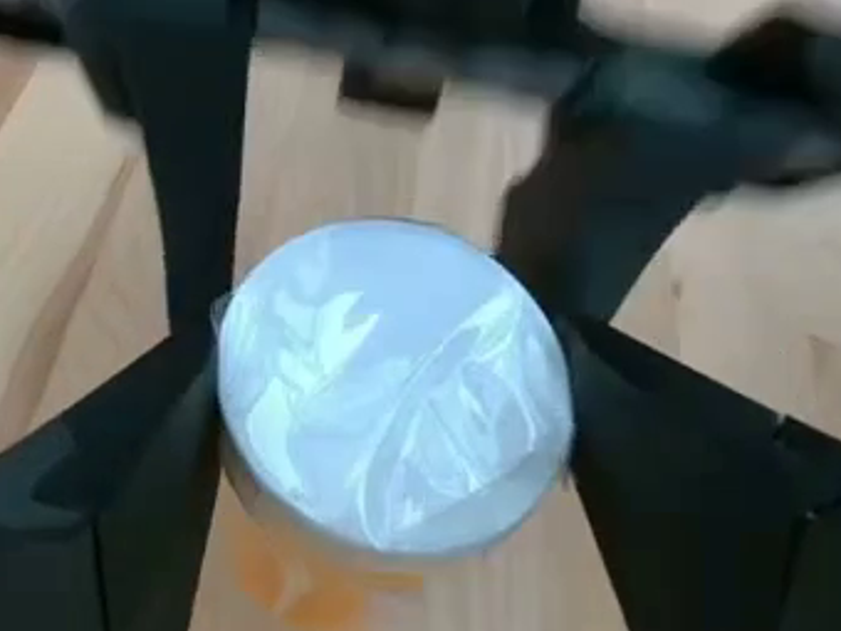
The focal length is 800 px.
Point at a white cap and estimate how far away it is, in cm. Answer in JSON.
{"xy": [394, 399], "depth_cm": 9.7}
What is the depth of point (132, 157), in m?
0.27
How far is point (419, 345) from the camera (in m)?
0.10
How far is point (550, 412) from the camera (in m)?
0.10
